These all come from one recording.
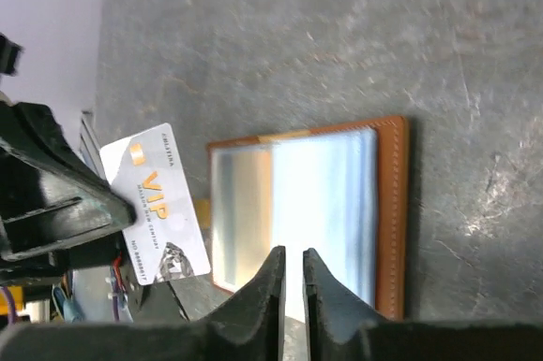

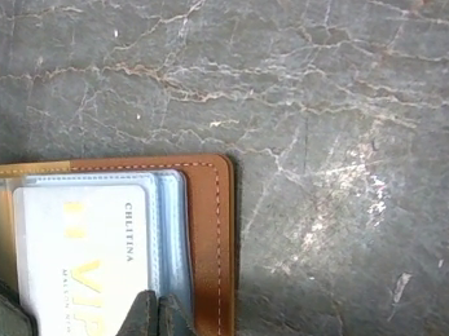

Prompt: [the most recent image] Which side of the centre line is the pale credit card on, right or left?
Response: left

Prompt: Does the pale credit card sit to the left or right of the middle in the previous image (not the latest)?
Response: left

